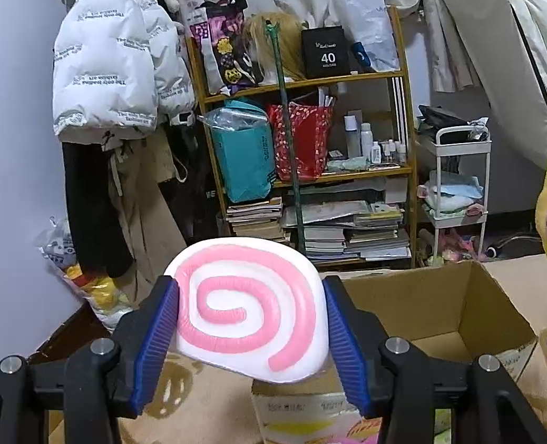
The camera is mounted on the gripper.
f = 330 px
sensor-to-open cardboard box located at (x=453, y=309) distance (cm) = 34.5
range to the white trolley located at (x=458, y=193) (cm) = 92.8
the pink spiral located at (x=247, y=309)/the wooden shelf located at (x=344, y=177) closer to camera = pink spiral
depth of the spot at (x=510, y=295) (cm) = 39.9
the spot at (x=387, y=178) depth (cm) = 112.3
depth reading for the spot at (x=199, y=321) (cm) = 11.6
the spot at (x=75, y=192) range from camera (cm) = 88.1
